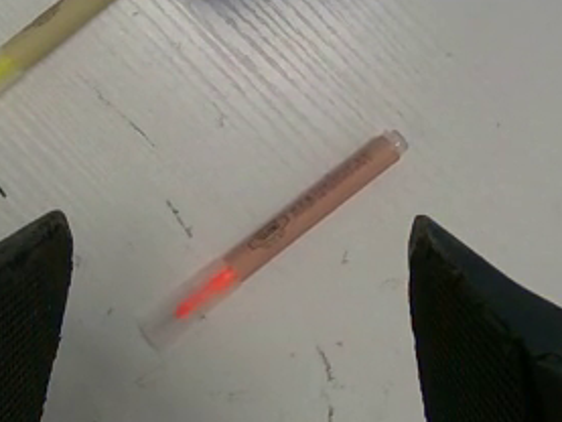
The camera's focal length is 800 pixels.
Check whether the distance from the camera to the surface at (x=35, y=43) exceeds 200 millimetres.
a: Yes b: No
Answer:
a: Yes
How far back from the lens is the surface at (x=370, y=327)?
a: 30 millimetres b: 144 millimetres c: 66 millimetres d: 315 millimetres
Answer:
d: 315 millimetres
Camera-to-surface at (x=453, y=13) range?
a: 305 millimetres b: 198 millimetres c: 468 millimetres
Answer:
a: 305 millimetres
